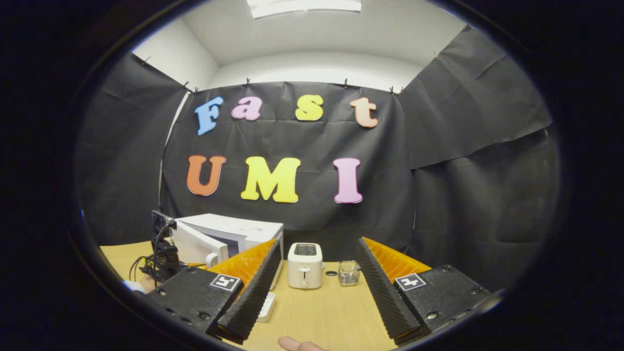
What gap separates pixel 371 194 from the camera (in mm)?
896

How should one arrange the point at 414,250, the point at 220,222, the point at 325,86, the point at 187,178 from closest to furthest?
the point at 220,222 < the point at 414,250 < the point at 187,178 < the point at 325,86

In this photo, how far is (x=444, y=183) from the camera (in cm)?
60.2

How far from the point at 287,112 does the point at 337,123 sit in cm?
35.7

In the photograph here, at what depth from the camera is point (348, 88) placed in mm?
1091

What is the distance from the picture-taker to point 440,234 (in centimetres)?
55.9

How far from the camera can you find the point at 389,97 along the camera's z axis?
3.425 ft

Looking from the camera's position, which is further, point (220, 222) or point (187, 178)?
point (187, 178)

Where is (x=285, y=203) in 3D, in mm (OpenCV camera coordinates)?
(-153, 183, 909)

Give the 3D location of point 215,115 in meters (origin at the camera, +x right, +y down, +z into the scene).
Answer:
(-0.714, -0.507, 0.974)

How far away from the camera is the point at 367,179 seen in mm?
910

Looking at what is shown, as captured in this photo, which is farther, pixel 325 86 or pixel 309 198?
pixel 325 86

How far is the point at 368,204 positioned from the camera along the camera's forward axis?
2.899ft

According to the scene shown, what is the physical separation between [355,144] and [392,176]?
322mm

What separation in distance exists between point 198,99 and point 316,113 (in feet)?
3.24

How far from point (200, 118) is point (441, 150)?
157.8cm

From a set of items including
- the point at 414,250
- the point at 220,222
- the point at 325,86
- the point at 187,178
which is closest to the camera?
the point at 220,222

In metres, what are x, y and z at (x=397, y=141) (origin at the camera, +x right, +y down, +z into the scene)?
(0.563, -0.258, 0.945)

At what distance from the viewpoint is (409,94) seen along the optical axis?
897 millimetres

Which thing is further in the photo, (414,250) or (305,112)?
(305,112)

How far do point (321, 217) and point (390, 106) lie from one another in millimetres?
1006

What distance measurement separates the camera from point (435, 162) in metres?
0.67

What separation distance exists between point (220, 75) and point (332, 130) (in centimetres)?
155.2
